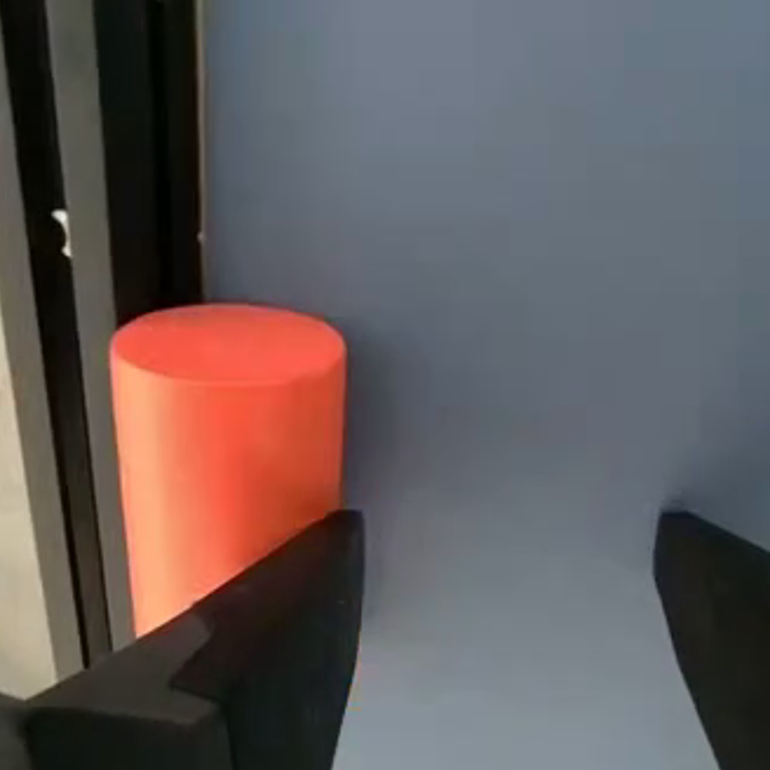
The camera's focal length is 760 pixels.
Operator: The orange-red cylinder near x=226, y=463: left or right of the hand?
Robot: Left
